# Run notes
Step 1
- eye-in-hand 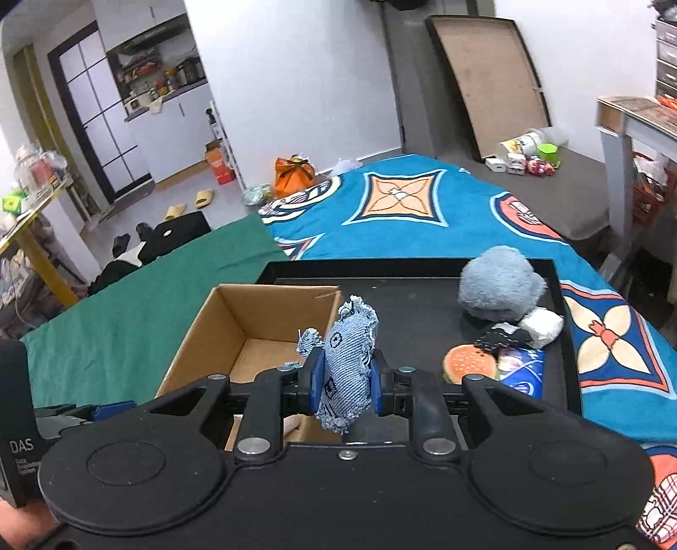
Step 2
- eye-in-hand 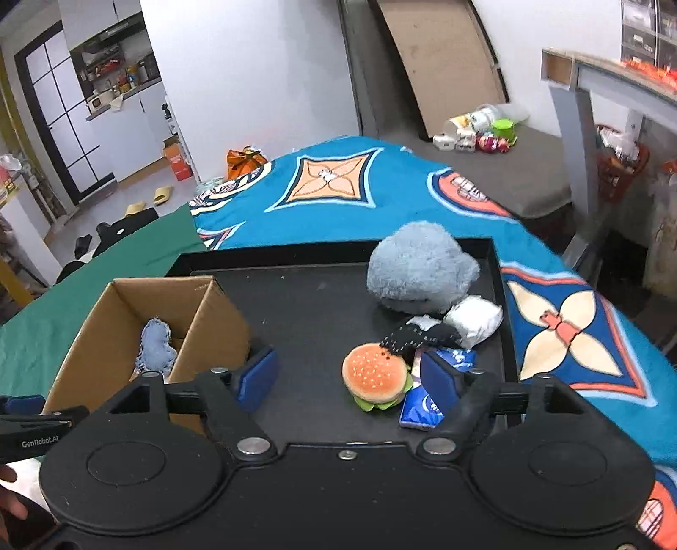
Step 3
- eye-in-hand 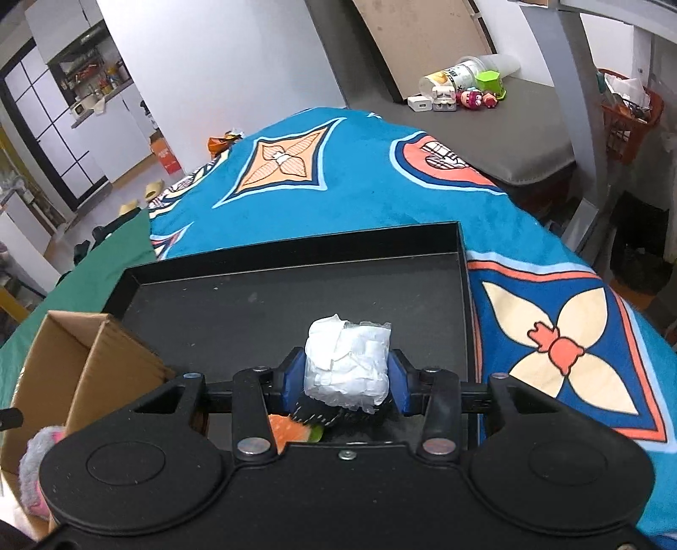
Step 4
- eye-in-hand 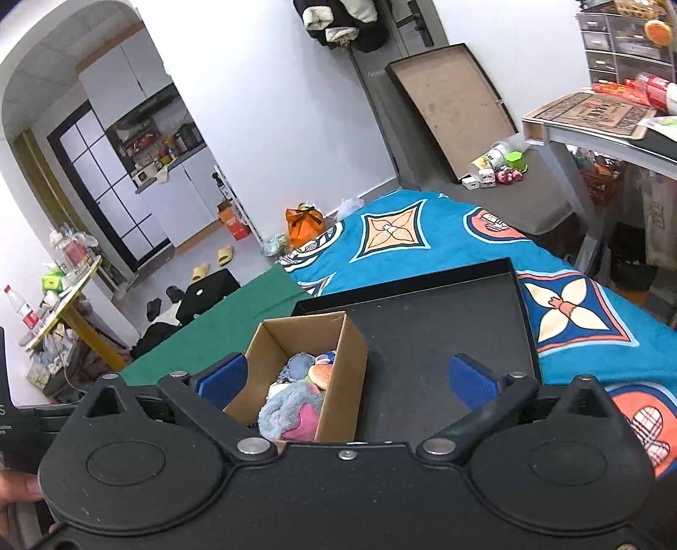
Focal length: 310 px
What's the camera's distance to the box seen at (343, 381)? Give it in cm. 36.3 centimeters
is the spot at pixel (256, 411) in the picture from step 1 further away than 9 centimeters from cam No
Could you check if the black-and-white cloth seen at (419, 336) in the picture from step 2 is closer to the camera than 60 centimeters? Yes
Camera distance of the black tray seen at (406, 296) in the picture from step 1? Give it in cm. 38.8 centimeters
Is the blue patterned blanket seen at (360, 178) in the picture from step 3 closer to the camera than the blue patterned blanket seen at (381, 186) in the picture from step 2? Yes
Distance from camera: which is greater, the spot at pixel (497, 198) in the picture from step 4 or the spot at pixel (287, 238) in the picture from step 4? The spot at pixel (287, 238) in the picture from step 4
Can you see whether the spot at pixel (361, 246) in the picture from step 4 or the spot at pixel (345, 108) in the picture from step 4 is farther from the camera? The spot at pixel (345, 108) in the picture from step 4
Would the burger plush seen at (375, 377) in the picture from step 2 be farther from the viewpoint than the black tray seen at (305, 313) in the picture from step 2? No
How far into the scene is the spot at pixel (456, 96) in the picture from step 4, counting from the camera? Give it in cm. 80.5 centimeters
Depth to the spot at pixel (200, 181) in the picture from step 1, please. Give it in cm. 213.9 centimeters
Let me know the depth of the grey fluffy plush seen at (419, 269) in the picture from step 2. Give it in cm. 24.6 centimeters
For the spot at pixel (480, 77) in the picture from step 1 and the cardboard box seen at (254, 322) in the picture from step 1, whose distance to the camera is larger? The spot at pixel (480, 77) in the picture from step 1
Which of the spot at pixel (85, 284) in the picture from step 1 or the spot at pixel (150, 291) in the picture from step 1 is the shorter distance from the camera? The spot at pixel (150, 291) in the picture from step 1
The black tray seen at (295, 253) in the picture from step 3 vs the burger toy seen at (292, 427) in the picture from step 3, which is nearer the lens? The burger toy
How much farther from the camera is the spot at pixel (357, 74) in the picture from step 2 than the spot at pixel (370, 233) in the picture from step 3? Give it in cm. 109.8 centimeters
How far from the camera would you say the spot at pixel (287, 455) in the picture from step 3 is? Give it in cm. 5.4 centimeters
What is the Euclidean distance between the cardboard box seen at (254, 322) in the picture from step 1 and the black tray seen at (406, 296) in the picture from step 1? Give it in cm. 18.7 centimeters
